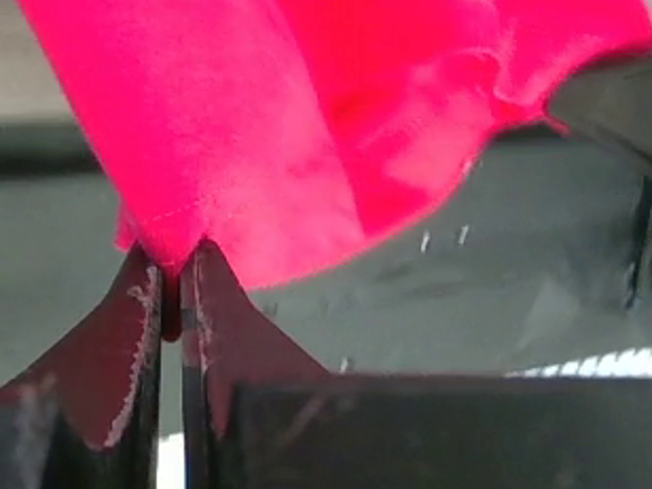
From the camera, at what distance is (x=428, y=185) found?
0.225 metres

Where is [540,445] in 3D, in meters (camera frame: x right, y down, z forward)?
(0.008, 0.008, 0.036)

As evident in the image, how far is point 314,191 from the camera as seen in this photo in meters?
0.190

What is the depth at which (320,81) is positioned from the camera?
211 millimetres

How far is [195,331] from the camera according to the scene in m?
0.104

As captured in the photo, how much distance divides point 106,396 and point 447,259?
27.0 cm

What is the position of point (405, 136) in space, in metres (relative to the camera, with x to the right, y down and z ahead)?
(0.020, -0.028, 0.218)

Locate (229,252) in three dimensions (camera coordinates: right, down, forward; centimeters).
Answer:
(-1.9, 0.2, 16.3)

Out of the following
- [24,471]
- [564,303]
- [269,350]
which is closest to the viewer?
[24,471]

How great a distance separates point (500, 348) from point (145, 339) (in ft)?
0.947

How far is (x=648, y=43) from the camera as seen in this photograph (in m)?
0.215

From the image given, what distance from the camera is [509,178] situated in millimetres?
343

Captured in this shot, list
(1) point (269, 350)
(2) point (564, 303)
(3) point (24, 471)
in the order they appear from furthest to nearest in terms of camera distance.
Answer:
(2) point (564, 303) → (1) point (269, 350) → (3) point (24, 471)

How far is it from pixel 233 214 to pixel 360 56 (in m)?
0.069

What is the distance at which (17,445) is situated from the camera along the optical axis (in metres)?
0.034

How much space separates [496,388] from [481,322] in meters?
0.330

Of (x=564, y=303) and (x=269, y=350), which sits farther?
(x=564, y=303)

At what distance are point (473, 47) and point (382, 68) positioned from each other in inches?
0.92

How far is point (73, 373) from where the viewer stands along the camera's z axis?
88mm

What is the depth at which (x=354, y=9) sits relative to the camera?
0.701ft

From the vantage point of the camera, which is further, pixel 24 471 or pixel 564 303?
pixel 564 303
